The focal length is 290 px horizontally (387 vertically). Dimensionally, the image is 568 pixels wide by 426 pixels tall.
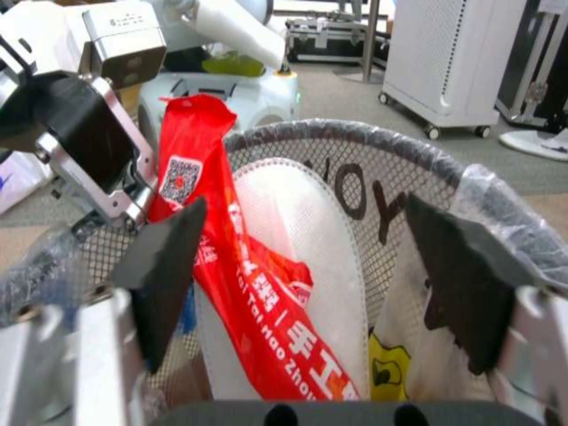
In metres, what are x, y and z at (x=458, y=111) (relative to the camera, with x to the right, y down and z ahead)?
(0.763, -0.340, 1.275)

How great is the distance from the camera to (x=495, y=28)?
117.2cm

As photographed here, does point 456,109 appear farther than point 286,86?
Yes

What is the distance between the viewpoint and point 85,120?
0.450ft

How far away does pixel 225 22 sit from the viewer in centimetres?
72.9

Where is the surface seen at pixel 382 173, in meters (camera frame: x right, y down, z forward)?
(0.053, -0.017, 0.159)

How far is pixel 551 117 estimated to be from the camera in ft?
4.701

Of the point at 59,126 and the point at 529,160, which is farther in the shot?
the point at 529,160

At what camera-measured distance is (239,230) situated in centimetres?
13.4

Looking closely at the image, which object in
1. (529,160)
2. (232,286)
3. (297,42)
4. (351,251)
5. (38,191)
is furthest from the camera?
(297,42)

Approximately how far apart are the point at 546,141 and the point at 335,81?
1.239 m

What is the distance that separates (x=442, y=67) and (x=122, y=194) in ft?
4.660

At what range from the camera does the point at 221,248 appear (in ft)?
0.443

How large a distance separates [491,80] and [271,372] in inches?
60.34

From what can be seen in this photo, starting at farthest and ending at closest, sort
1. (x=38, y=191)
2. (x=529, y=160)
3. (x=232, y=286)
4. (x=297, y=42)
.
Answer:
(x=297, y=42) > (x=529, y=160) > (x=38, y=191) > (x=232, y=286)

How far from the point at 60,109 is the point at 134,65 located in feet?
0.202

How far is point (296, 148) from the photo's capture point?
184 mm

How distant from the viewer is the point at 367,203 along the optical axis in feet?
0.552

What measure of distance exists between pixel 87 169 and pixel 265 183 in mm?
94

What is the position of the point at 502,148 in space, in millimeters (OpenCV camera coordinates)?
(961, -217, 1280)

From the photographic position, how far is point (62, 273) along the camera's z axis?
0.154 meters

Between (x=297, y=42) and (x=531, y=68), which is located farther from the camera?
(x=297, y=42)

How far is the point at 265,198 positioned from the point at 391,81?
5.435ft
